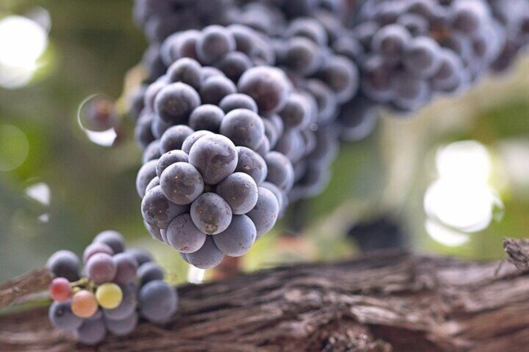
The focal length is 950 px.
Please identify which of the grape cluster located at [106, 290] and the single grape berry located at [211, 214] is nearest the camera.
The single grape berry.
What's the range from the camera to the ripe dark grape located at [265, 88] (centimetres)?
30.9 centimetres.
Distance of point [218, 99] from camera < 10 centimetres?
No.
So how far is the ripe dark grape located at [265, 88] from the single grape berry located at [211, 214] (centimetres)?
6.4 centimetres.
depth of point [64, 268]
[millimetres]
322 millimetres.
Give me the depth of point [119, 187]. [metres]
0.442 metres.
